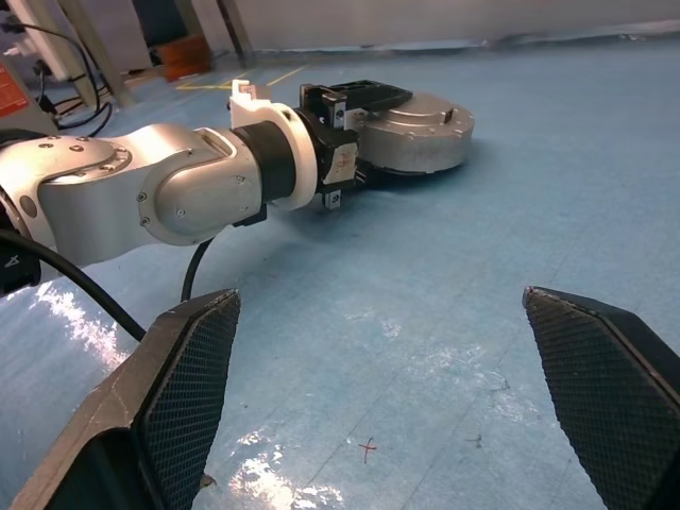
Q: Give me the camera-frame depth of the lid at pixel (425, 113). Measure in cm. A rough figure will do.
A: 29 cm
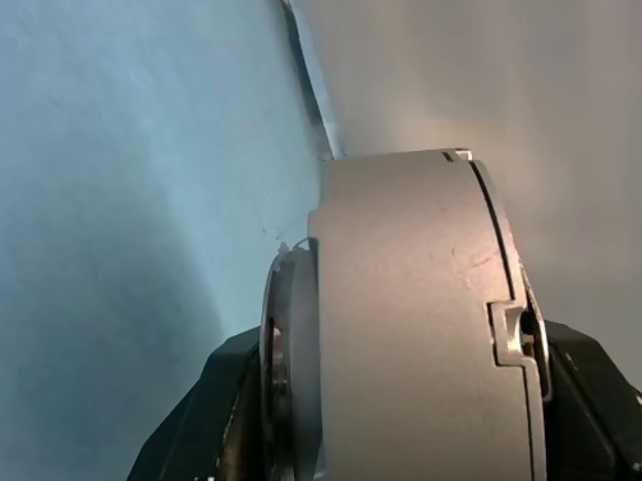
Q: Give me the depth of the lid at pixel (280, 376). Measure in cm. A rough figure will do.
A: 8 cm
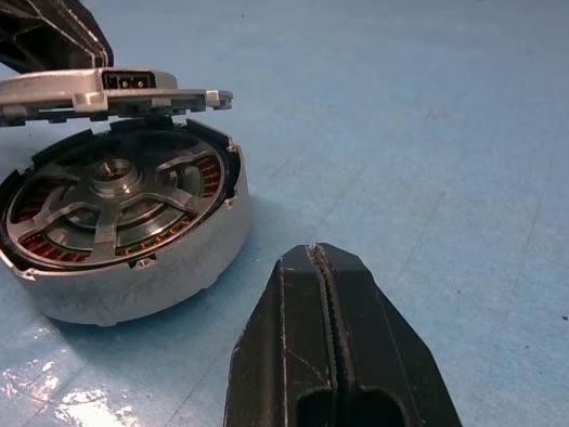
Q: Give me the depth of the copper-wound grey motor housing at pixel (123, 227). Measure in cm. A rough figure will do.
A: 14 cm
